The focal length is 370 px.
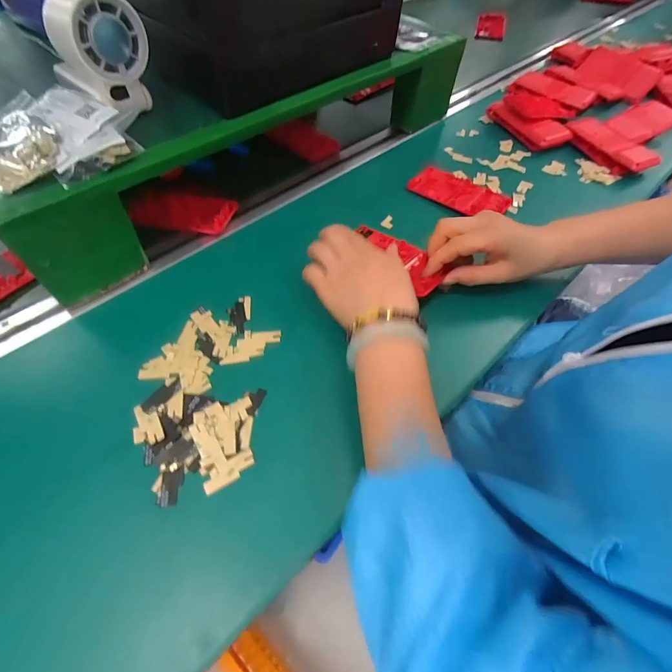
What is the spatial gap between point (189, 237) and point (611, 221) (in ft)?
1.39

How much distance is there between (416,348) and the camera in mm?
264

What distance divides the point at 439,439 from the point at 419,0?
1172mm

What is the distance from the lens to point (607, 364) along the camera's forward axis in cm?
21.0

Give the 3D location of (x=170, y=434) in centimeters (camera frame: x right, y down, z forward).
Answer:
(-13.0, 7.7, 28.9)

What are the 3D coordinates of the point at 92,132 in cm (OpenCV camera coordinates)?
(-21.0, -17.5, 31.2)

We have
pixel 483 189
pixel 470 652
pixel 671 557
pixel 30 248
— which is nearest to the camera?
pixel 671 557

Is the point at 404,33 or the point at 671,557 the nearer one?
the point at 671,557

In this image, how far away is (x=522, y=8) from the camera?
92.8cm

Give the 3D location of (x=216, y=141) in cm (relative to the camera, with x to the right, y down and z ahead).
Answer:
(-11.3, -18.3, 34.5)

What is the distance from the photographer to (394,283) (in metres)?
0.30

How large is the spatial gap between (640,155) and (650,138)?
0.08m

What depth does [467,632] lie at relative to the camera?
17.9 cm

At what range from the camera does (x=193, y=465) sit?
28.0 centimetres

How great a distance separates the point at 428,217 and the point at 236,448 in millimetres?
355

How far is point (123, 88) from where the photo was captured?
0.33 metres

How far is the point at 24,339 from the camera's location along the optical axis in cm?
33.4

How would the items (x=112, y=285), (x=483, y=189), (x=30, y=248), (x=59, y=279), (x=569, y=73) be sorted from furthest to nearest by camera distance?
(x=569, y=73) > (x=483, y=189) > (x=112, y=285) > (x=59, y=279) > (x=30, y=248)

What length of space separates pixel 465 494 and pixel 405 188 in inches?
15.25

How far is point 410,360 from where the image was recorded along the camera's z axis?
0.864ft

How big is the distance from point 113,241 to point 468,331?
35.5 cm

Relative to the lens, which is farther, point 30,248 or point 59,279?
point 59,279

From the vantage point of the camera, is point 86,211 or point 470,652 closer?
point 470,652
